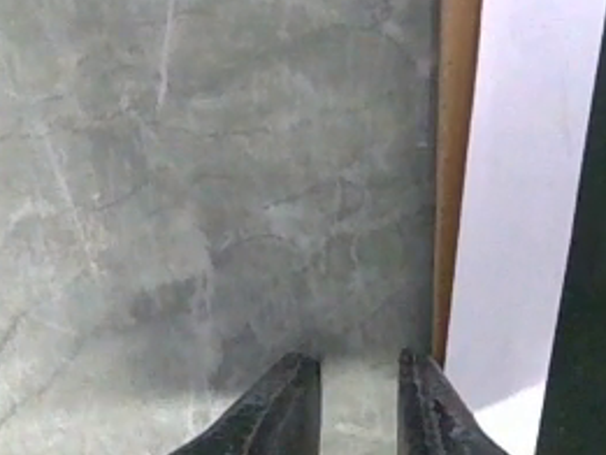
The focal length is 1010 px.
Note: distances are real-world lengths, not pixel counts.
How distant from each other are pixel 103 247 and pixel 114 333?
14 millimetres

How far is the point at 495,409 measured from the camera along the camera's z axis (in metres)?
0.154

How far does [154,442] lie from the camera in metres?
0.157

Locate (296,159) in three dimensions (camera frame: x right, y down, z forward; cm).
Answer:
(-0.1, -0.9, 13.7)

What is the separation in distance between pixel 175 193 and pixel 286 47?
1.00 inches

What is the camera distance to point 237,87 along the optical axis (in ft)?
0.432

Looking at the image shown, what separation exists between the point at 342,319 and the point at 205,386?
0.023 meters

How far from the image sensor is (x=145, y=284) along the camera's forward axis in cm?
14.5

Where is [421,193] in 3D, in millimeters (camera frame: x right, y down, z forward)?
(17, -5, 140)

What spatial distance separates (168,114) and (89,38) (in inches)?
0.54

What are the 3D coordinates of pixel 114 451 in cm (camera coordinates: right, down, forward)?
(-2.9, 3.5, 15.8)

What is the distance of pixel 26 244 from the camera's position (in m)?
0.141

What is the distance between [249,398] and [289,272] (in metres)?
0.028

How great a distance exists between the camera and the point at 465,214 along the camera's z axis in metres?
0.139

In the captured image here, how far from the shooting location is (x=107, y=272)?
143mm

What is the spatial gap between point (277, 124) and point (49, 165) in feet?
0.100

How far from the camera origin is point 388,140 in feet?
0.446

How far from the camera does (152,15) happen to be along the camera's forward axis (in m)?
0.127
